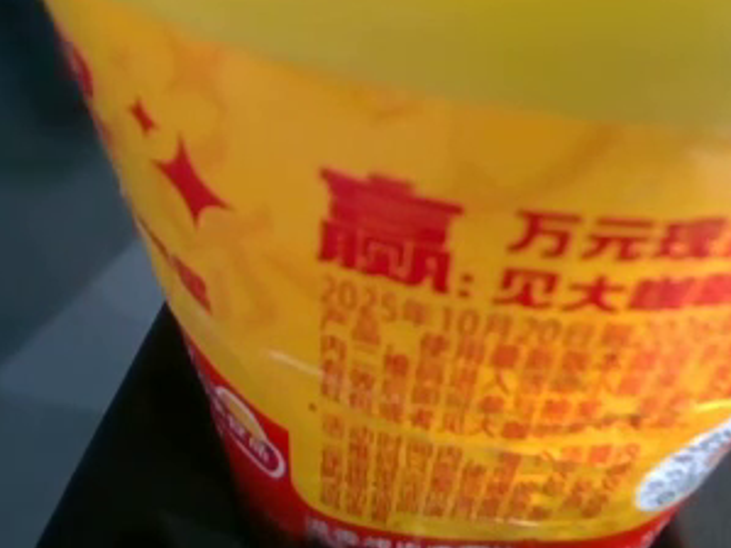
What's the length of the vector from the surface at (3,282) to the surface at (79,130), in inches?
3.6 in
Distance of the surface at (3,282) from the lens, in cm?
32.1 cm
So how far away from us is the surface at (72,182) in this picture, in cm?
35.9 cm
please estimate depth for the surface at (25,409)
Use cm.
29.5 cm
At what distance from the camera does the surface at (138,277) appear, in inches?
13.4 in
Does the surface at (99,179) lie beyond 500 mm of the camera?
No
